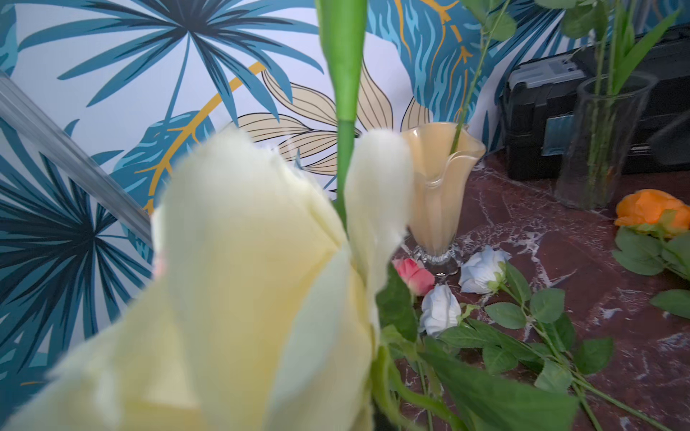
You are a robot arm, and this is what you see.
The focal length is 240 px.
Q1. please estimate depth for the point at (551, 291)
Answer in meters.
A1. Around 0.308 m.

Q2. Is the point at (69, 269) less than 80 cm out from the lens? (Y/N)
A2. Y.

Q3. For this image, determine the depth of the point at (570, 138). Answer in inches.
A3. Around 16.1 in.

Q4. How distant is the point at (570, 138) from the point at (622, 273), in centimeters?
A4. Around 21.1 cm.

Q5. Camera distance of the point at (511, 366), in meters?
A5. Around 0.294 m.

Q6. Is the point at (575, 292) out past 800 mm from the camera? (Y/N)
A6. N.

